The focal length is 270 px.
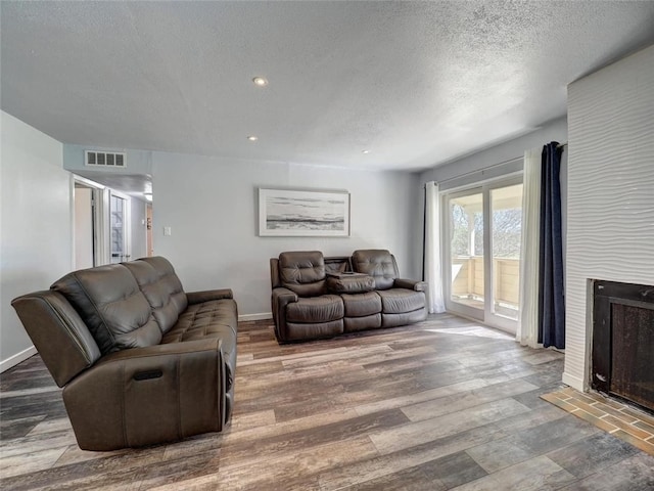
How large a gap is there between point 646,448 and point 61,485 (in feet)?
9.80

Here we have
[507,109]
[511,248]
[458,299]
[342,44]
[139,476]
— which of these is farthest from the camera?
[458,299]

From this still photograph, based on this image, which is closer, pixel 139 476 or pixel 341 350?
pixel 139 476

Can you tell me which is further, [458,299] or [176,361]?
[458,299]

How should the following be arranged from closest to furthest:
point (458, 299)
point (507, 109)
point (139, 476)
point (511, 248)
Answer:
point (139, 476) → point (507, 109) → point (511, 248) → point (458, 299)

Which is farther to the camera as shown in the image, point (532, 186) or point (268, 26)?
point (532, 186)

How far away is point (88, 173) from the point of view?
11.4 ft

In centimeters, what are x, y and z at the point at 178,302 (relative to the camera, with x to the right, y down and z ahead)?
(-145, 55, 264)

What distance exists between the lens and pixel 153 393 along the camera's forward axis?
1.43 metres

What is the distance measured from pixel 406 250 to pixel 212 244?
3.21 metres

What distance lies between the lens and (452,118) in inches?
105

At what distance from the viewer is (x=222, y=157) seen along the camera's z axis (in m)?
3.86

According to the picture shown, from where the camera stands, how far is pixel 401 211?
15.7 ft

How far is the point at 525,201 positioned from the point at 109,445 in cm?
394

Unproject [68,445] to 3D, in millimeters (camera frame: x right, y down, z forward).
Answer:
(-1449, 1122, 1522)

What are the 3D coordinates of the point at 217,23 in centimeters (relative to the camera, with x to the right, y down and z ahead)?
(-60, -122, 148)

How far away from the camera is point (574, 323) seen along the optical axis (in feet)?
6.87

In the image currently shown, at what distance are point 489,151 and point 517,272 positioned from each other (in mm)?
1583

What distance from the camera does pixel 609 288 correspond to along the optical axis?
192 cm

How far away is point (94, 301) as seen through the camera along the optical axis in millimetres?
1496

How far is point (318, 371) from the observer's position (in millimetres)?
2373

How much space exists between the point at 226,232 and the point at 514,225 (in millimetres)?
3784

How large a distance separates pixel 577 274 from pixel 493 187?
5.76ft
